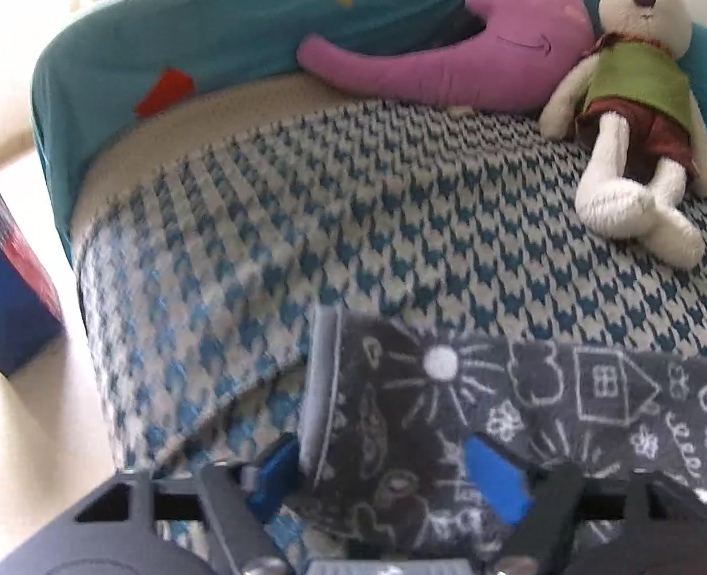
Query: Quick one: depth of pixel 401,188? Reply in plain English.
Result: About 26.1 centimetres.
Query: Find the checked bedcover. Give the pixel, then the depth in cm.
Result: 381,206, 25.2 centimetres
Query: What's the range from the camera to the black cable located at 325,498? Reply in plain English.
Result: This image doesn't seem to have a black cable in it.
